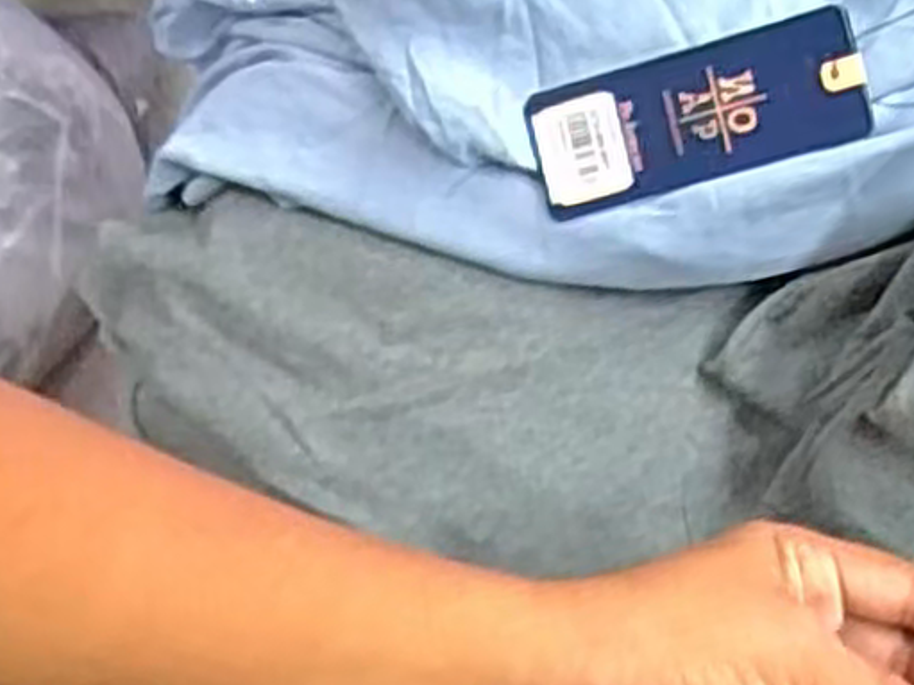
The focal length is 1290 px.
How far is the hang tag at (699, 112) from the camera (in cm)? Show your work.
Edge pixels: (536, 163), (865, 67)
Real size ≈ 12.0 cm
Size in pixels = √((865 − 536)² + (163 − 67)²) = 343 px
Distance = focal length × real size / size in pixels = 1290 × 12.0 / 343 = 45.1 cm
